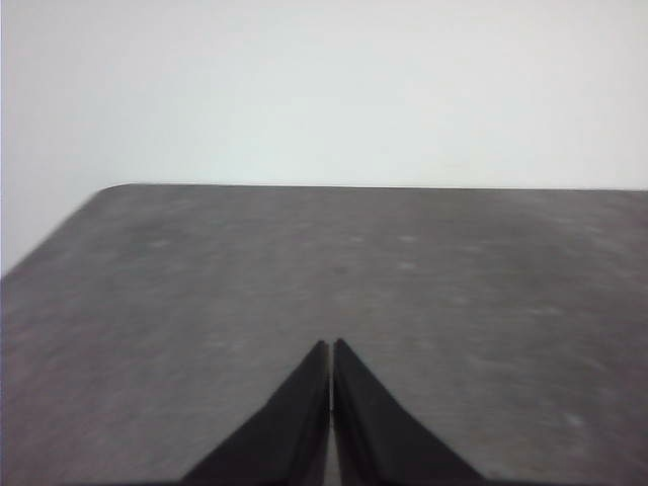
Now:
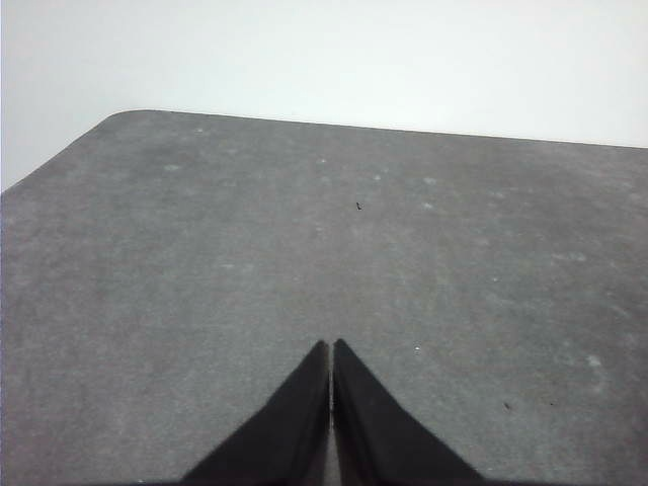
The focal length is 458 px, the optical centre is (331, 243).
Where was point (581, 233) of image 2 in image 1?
[553, 283]
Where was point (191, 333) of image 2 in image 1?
[184, 420]
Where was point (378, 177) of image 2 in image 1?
[358, 239]
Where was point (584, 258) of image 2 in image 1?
[557, 310]
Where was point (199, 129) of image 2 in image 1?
[184, 200]
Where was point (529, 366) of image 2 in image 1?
[510, 428]
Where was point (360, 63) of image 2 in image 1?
[335, 129]
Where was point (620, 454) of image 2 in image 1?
out of view
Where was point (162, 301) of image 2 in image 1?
[154, 387]
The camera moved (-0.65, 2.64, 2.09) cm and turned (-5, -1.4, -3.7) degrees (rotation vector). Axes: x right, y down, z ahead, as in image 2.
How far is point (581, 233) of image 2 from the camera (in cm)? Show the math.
Same point in image 1: (553, 283)
Lens distortion: small
Corrected for the turn = (553, 283) rotated by (5, 1.4, 3.7) degrees = (564, 258)
Parallax in y = 258 - 233 = 25 px
Pixels from centre = 258 - 243 = 15 px
Depth = (focal length · move down - pixels from centre · move ahead) / parallax = (458 · 2.64 - 15 · 2.09) / 25 = (1209.12 - 31.35) / 25 = 1177.77 / 25 = 47.1 cm
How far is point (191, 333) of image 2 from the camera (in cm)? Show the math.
Same point in image 1: (184, 420)
Lens distortion: small
Corrected for the turn = (184, 420) rotated by (5, 1.4, 3.7) degrees = (191, 365)
Parallax in y = 365 - 333 = 32 px
Pixels from centre = 365 - 243 = 122 px
Depth = (focal length · move down - pixels from centre · move ahead) / parallax = (458 · 2.64 - 122 · 2.09) / 32 = (1209.12 - 254.98) / 32 = 954.14 / 32 = 29.8 cm
